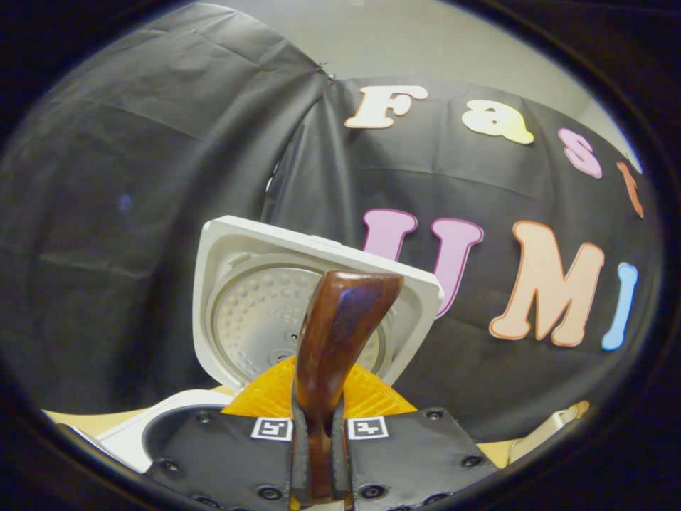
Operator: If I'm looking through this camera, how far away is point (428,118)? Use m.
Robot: approx. 0.603 m
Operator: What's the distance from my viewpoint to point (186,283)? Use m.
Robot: approx. 0.526 m
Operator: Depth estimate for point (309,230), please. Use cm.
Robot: approx. 64.4 cm
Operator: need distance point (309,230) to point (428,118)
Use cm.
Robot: approx. 60.1 cm
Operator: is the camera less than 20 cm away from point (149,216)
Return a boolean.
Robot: false
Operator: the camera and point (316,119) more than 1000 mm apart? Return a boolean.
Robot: false
